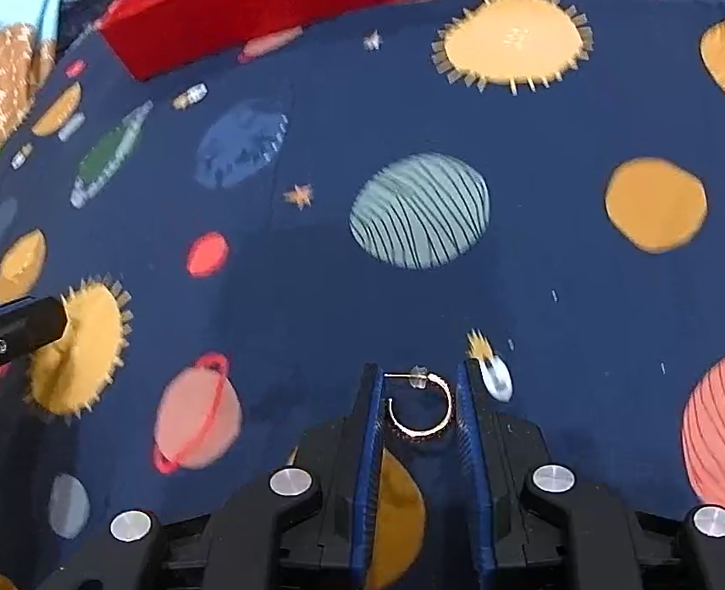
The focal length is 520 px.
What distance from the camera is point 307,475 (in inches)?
3.16

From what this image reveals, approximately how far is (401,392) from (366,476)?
0.063 m

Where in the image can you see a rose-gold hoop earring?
(419, 409)

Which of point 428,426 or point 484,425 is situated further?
point 428,426

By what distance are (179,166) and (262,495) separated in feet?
0.669

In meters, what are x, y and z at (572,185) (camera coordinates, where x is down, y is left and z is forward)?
(-0.036, -0.070, 0.162)

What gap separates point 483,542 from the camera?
0.070m

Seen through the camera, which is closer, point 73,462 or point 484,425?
point 484,425

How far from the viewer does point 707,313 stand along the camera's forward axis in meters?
0.126

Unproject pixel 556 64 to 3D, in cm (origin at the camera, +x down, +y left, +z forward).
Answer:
(-9.4, -7.8, 18.9)

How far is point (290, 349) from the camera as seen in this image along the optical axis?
17.1 cm

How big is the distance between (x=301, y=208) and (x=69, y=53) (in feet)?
1.313

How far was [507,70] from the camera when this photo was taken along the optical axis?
196 mm

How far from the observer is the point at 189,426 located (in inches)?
6.68

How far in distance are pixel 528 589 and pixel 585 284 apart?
10.1cm

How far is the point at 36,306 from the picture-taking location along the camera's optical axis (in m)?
0.186

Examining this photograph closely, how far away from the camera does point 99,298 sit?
217 millimetres

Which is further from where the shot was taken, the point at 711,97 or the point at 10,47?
the point at 10,47
